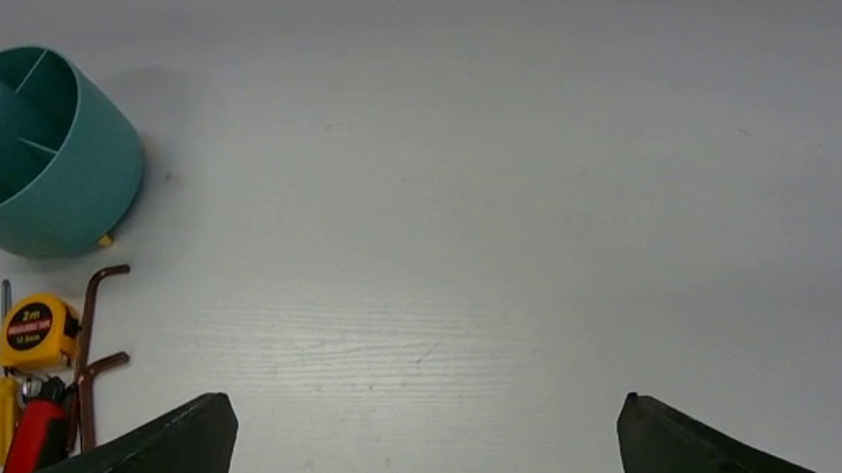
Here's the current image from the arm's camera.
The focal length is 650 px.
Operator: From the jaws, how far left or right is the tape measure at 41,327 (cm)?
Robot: Left: 28.7 cm
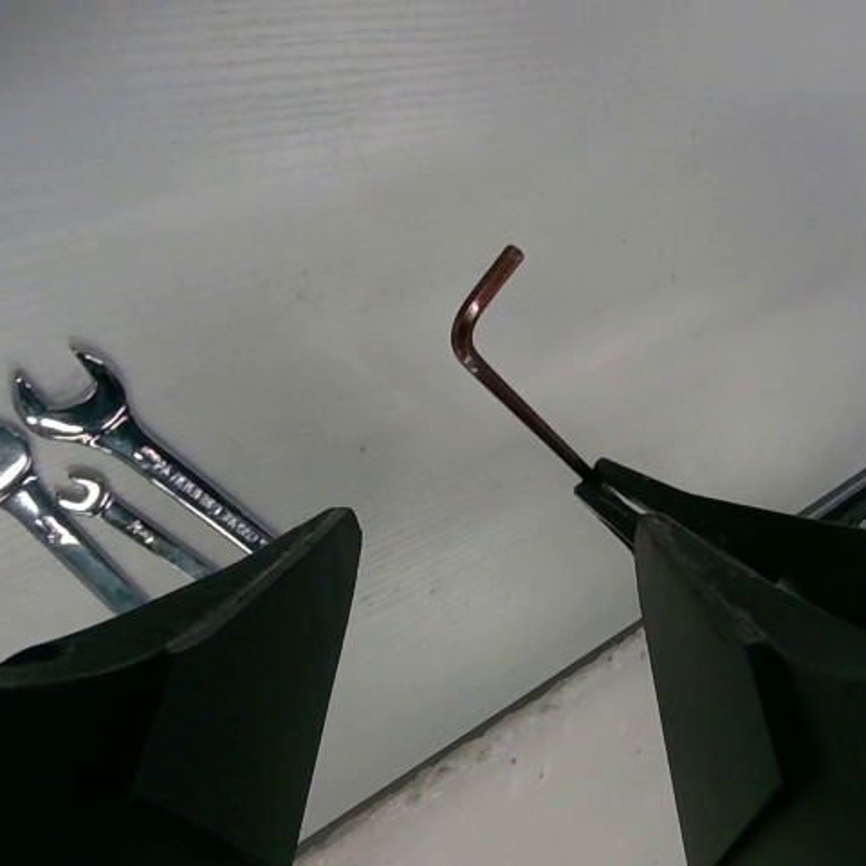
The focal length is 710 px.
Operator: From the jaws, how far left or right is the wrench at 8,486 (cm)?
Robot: Left: 15.2 cm
